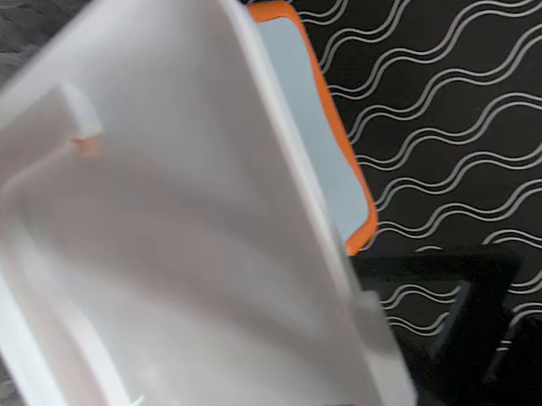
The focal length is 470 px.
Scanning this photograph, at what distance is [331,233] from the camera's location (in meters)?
0.131

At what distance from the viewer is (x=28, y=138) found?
0.507ft

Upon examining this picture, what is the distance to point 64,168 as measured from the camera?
6.15 inches

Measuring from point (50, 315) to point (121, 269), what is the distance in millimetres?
50

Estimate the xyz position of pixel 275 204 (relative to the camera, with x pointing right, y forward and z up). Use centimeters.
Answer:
(0.0, 13.2, -0.1)

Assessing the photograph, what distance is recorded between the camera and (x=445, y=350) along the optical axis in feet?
0.683

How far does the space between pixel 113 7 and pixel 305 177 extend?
66 mm

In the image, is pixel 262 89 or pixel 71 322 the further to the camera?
pixel 71 322

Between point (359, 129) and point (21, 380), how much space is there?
0.446 meters

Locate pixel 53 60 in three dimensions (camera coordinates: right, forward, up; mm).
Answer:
(-65, 136, 39)

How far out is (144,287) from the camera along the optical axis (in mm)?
164

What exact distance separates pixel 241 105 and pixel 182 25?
0.024 m

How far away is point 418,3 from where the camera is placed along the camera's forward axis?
1.594ft

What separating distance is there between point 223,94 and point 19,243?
114 millimetres

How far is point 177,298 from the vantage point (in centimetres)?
15.9

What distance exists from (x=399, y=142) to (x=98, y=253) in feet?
1.400

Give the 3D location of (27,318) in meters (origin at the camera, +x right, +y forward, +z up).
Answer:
(-0.107, 0.188, -0.047)

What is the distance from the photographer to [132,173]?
0.147m

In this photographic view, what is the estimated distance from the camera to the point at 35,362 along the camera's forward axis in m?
0.190
